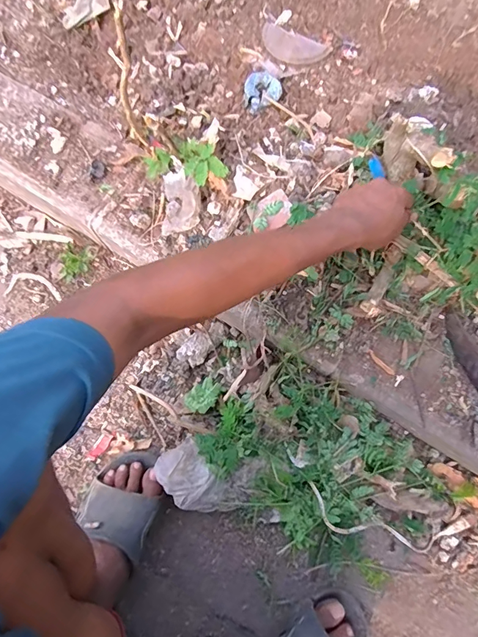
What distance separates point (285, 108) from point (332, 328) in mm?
358

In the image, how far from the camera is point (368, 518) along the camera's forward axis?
0.584 metres

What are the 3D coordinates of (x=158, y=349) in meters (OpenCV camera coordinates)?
(-0.132, 0.050, 0.675)

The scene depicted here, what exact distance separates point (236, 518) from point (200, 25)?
82.0 cm

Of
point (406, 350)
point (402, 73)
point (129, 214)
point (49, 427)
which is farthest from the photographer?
point (402, 73)

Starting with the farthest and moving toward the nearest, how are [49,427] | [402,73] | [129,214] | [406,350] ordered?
1. [402,73]
2. [129,214]
3. [406,350]
4. [49,427]

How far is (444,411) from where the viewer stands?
52.6 centimetres

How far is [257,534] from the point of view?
0.592 meters

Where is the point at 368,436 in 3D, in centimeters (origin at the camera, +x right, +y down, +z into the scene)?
(18.4, 16.7, 58.8)

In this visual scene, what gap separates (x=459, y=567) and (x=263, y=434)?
331mm

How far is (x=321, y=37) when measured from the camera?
0.698 metres

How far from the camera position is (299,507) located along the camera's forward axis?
1.890 ft

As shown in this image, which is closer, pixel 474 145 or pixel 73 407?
pixel 73 407

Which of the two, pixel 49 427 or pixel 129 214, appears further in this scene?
pixel 129 214

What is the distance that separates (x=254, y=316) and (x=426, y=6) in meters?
0.638

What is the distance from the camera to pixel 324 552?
1.877 feet

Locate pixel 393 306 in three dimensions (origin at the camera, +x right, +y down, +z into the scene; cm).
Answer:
(20.4, -1.6, 54.6)

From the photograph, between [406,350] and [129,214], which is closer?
[406,350]

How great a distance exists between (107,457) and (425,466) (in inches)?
18.24

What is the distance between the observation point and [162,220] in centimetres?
60.6

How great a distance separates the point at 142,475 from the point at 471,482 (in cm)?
46.3

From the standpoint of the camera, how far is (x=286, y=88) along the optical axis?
0.663 meters

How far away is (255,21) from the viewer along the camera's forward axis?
27.68 inches
